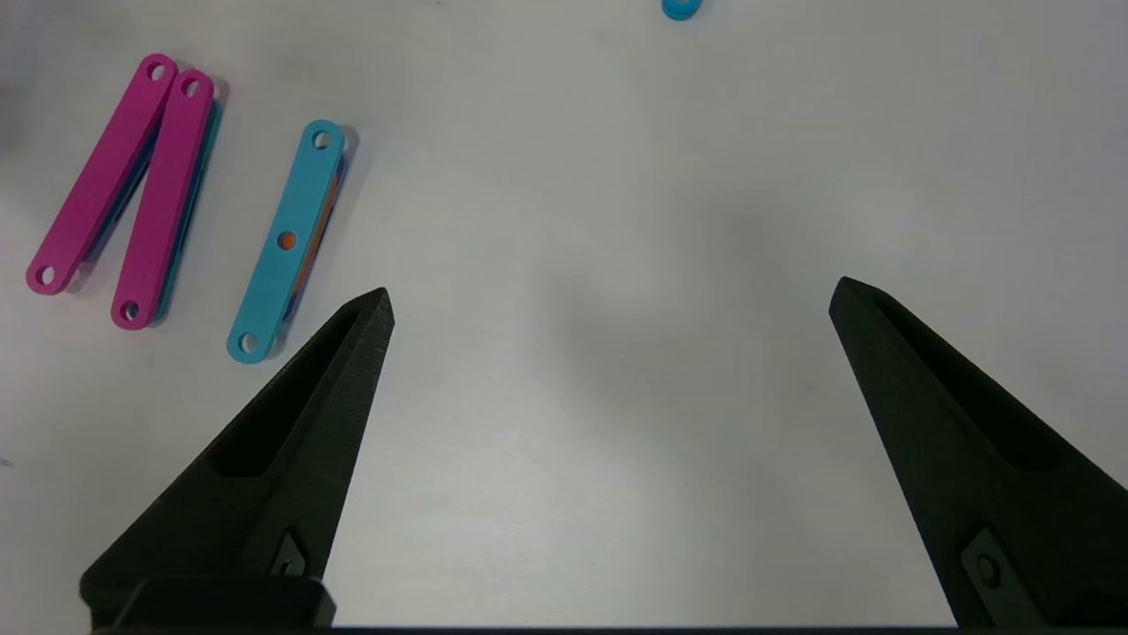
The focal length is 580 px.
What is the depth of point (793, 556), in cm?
24.1
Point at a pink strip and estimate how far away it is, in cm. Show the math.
Position in the image: (135, 120)
Edge pixels: (40, 293), (169, 58)
Size in pixels = sqrt((169 - 40)^2 + (293 - 58)^2) = 268 px
Physical size ≈ 12.8 cm
Depth = focal length * physical size / size in pixels = 580 * 12.8 / 268 = 27.7 cm
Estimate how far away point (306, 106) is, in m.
0.283
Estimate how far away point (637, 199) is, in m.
0.266
